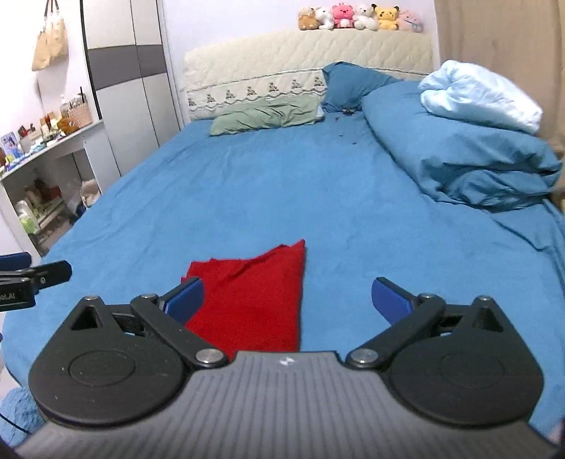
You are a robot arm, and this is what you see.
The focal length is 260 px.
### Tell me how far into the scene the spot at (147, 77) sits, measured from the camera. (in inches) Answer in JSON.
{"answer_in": 57.5}

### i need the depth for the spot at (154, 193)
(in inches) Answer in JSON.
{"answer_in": 36.3}

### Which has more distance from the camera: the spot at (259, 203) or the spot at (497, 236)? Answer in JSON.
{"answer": "spot at (259, 203)"}

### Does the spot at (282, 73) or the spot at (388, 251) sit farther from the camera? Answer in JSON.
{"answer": "spot at (282, 73)"}

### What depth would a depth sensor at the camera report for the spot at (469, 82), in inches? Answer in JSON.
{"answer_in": 21.7}

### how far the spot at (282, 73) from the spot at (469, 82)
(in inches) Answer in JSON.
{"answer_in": 54.1}

